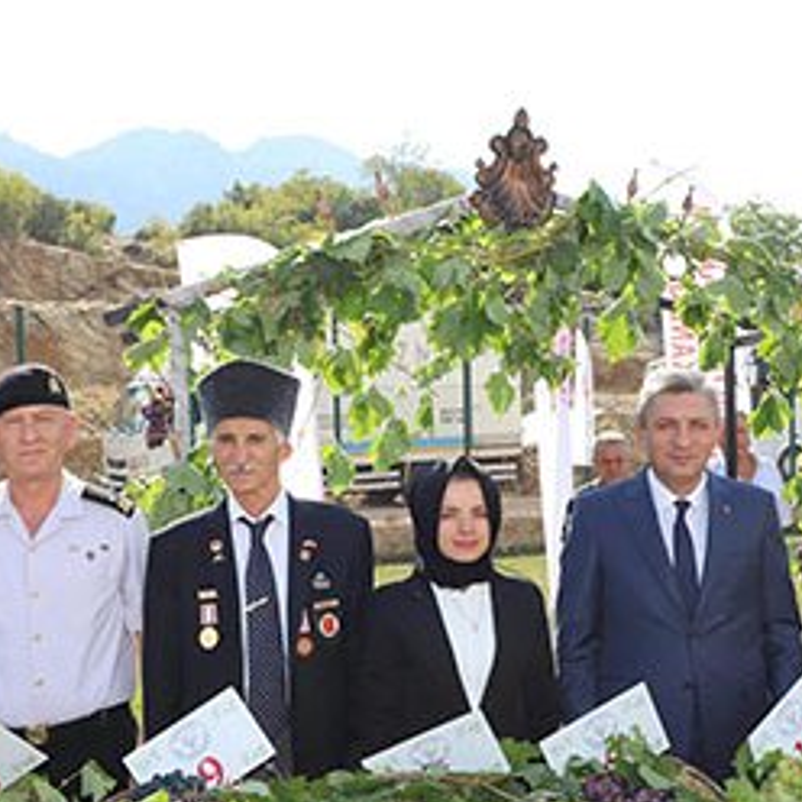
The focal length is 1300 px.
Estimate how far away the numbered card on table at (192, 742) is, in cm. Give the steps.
Edges: (133, 783), (249, 709)
Physical size: about 26.6 cm
Size in the image = sqrt((249 - 133)^2 + (783 - 709)^2) = 138 px
Distance from the camera = focal length * physical size / size in the image = 1300 * 26.6 / 138 = 250.6 cm
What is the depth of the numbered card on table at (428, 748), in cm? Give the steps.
Edges: (361, 762), (508, 758)
Physical size: about 29.5 cm
Size in the image = sqrt((508 - 361)^2 + (762 - 758)^2) = 147 px
Distance from the camera = focal length * physical size / size in the image = 1300 * 29.5 / 147 = 260.9 cm
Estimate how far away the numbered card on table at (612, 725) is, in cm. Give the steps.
Edges: (544, 760), (658, 714)
Physical size: about 25.0 cm
Size in the image = sqrt((658 - 544)^2 + (760 - 714)^2) = 123 px
Distance from the camera = focal length * physical size / size in the image = 1300 * 25.0 / 123 = 264.2 cm
